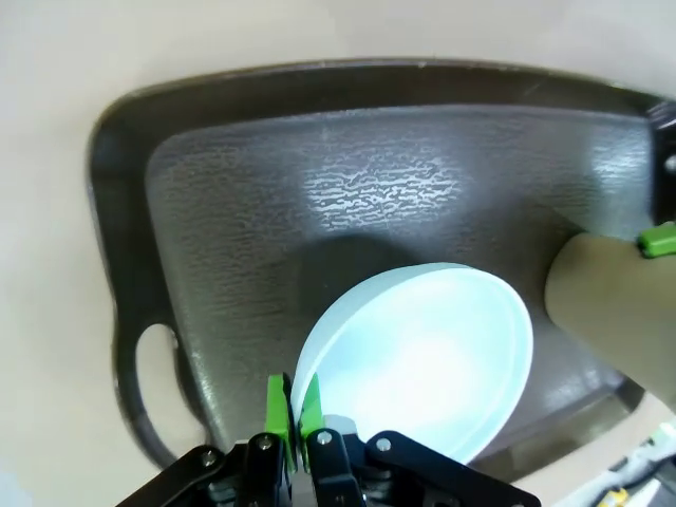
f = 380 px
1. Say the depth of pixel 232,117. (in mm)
Roughly 154 mm.
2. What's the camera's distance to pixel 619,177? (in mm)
Roughly 210 mm.
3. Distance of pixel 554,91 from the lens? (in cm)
Roughly 16.8 cm.
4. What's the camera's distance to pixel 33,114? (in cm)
Roughly 13.5 cm.
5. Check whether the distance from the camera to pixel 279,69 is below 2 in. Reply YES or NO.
NO.
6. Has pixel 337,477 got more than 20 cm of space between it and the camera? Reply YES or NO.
NO.
